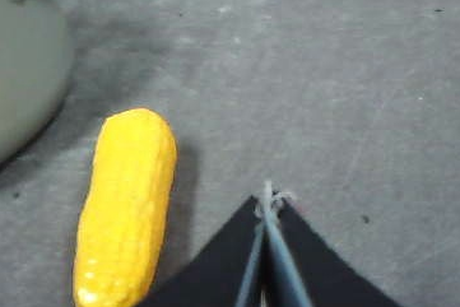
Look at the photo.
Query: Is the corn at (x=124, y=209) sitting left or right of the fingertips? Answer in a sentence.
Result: To reach the corn at (x=124, y=209), the hand has to go left.
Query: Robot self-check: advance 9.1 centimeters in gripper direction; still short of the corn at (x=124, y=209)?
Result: yes
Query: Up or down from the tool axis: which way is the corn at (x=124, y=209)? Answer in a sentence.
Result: To aim directly at the corn at (x=124, y=209), the end effector must shift, in its own frame, down.
